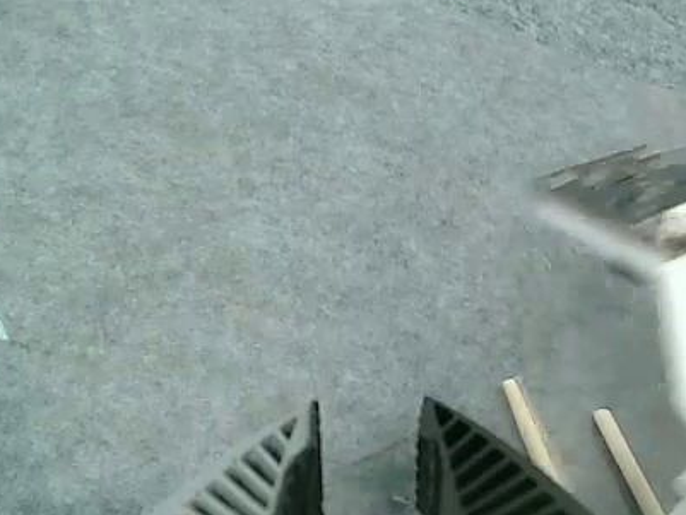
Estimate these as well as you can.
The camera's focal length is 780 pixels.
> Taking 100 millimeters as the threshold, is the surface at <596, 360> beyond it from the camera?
Yep
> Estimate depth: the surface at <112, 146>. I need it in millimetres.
220 millimeters
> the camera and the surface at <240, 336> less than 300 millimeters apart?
Yep
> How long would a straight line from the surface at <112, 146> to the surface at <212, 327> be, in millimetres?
60 millimeters
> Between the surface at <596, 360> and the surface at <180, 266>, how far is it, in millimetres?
122 millimeters
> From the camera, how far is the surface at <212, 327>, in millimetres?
204 millimeters
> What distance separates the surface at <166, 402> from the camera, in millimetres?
193 millimeters
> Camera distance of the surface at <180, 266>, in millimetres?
209 millimeters
